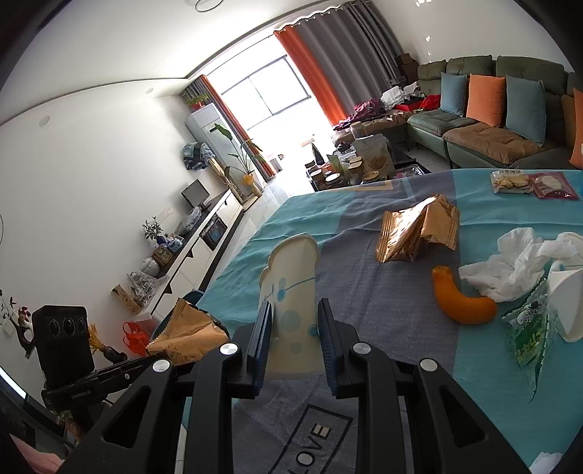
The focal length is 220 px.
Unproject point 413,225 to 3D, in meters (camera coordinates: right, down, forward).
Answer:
(0.109, -0.026, 0.183)

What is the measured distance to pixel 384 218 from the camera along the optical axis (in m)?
0.24

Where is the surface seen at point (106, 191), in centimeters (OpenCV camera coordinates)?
(-181.2, -59.8, 153.8)

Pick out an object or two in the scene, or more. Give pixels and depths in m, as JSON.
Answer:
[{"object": "cup", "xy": [291, 277], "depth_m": 0.126}]

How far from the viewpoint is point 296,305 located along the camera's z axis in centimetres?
11.5

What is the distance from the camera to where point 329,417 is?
0.433 feet

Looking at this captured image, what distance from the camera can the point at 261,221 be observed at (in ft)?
8.25

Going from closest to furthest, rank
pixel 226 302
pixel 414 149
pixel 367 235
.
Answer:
pixel 367 235, pixel 226 302, pixel 414 149

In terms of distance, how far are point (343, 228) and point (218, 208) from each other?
249.2cm

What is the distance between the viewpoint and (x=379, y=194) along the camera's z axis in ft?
1.02

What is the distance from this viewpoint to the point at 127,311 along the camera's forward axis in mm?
1463

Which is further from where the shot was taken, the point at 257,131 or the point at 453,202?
the point at 257,131

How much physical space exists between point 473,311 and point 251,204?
125.60 inches

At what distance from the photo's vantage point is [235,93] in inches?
122.66

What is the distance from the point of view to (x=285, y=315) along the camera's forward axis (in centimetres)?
11.4

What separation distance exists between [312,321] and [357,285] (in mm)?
116

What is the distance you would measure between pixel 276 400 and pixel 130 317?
1913 mm

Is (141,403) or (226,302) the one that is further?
(226,302)
